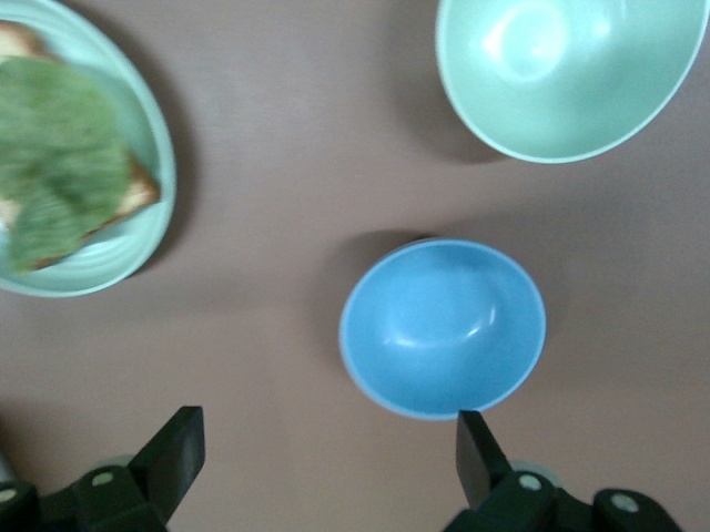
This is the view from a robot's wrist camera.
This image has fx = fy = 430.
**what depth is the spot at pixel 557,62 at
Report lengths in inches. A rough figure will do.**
10 in

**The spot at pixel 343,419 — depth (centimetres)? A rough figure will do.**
38 cm

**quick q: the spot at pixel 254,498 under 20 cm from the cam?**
nope

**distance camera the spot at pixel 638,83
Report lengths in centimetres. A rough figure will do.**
24 cm

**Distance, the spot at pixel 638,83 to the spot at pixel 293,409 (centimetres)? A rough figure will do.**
34 cm

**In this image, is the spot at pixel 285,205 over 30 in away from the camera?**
nope

